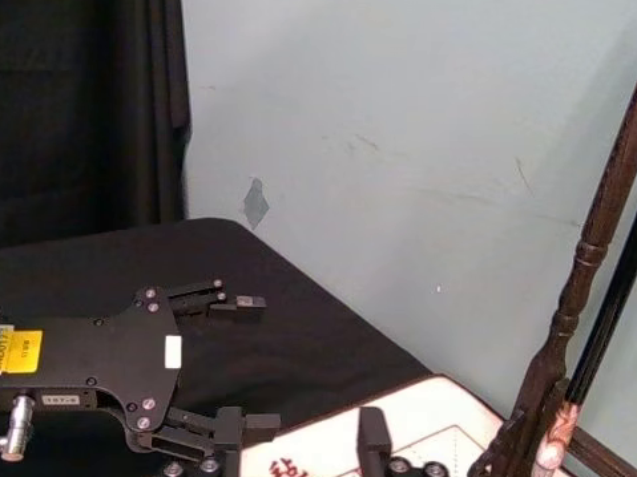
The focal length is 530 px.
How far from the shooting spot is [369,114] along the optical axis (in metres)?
0.52

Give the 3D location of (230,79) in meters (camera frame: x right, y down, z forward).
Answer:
(-0.124, -0.224, 0.739)

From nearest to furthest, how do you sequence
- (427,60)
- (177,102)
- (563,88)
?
(563,88)
(427,60)
(177,102)

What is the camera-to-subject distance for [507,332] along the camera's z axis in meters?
0.43

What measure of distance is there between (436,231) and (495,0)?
18.5 cm

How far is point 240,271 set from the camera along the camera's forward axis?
2.076 feet

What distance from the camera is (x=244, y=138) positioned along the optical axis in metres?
0.73

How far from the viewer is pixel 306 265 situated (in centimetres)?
64.6

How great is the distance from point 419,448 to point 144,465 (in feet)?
0.67

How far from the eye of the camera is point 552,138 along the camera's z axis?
1.233 ft

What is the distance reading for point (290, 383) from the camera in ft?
1.49

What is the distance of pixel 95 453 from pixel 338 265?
32.3cm

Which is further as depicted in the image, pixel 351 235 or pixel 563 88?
pixel 351 235

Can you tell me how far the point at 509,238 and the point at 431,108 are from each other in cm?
13.0

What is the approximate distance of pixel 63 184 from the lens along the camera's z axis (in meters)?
0.93

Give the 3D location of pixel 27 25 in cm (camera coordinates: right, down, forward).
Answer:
(-46.2, -33.9, 80.7)

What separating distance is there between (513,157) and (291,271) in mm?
313

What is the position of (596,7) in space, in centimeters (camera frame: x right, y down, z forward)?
(17.1, -14.3, 34.3)

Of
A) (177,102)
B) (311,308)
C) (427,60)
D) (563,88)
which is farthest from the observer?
(177,102)

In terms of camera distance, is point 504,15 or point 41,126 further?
point 41,126

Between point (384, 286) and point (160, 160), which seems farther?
point (160, 160)

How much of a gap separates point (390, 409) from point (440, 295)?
114mm

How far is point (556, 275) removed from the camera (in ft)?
1.27
